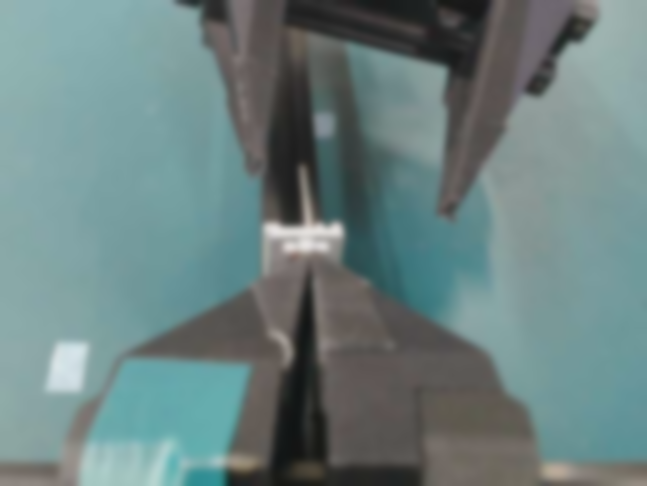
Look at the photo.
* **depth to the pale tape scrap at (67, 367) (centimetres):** 20.7
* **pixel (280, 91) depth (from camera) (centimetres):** 25.9
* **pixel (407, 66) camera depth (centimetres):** 34.9
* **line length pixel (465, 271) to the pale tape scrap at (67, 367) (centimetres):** 14.6
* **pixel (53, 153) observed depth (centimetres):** 27.4
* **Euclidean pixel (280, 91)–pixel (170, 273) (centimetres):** 8.4
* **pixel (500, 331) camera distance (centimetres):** 23.5
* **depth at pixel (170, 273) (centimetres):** 23.7
